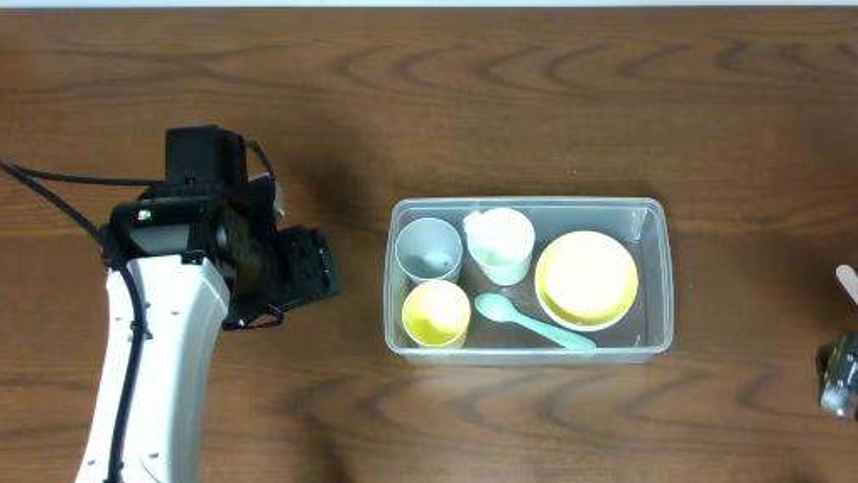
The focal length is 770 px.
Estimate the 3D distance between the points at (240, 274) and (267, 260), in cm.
4.4
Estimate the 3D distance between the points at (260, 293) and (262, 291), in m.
0.002
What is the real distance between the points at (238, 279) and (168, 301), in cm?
12.7
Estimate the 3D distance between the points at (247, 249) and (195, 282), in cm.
8.5
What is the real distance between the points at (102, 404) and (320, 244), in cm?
30.2
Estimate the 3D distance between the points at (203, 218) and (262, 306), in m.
0.187
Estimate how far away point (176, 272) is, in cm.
48.7
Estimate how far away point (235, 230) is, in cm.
54.4
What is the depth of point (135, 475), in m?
0.413
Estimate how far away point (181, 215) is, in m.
0.514
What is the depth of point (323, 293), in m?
0.693
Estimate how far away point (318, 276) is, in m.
0.685
